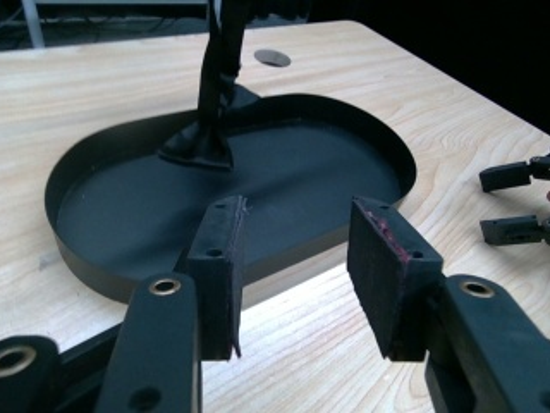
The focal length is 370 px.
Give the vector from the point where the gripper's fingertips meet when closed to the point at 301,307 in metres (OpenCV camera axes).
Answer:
(0.012, 0.057, 0.128)

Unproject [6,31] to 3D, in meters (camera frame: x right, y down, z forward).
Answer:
(-1.171, -0.760, 1.567)

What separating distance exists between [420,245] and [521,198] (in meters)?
0.374

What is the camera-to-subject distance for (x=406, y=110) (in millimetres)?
461

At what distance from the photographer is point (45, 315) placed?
20.3cm

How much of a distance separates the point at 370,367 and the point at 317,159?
0.190 m

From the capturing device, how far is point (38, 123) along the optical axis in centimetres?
30.7

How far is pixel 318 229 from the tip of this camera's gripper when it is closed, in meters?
0.178

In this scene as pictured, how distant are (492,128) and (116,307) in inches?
18.75

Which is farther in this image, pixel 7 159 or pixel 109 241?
pixel 7 159

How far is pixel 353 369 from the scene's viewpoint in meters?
0.221

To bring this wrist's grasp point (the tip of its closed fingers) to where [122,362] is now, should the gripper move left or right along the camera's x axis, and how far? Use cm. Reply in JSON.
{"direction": "left", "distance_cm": 2.7}

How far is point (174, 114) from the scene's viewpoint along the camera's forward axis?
0.989 feet

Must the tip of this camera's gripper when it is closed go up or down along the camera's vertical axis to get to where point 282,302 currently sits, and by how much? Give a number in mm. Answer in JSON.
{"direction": "down", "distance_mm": 54}

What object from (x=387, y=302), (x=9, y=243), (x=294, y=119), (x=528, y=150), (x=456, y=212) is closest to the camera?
(x=387, y=302)

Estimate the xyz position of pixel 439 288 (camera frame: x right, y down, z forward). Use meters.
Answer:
(0.032, 0.016, 0.073)

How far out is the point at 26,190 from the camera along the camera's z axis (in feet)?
0.844

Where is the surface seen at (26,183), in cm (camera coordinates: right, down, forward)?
(-18.0, -1.7, 26.2)

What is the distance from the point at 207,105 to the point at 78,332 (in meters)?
0.159

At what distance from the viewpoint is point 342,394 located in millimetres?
209

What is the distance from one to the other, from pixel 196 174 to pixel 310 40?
35.5 centimetres

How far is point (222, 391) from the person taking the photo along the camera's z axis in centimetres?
19.7

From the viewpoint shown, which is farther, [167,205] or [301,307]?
[167,205]

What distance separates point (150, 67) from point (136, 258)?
0.257 meters

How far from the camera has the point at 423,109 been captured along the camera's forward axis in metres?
0.473

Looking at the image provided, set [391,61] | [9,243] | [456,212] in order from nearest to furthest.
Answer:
[9,243] < [456,212] < [391,61]

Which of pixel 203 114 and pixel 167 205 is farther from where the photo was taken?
pixel 167 205
